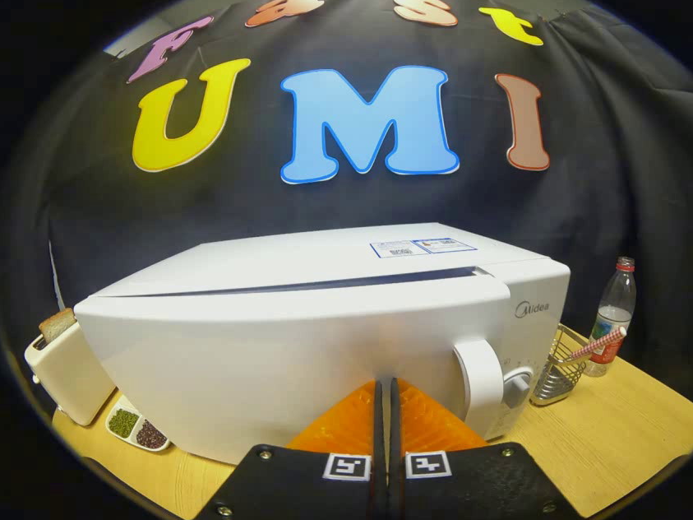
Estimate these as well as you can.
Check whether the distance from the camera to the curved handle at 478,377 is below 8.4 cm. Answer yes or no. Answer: no
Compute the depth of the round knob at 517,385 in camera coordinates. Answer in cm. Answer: Maybe 15 cm.
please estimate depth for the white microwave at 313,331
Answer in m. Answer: That's 0.13 m.
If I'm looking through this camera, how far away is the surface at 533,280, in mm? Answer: I'd estimate 133 mm.
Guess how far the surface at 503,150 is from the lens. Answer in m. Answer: It's 0.45 m away.
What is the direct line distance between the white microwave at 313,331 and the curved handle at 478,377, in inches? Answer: ~4 in
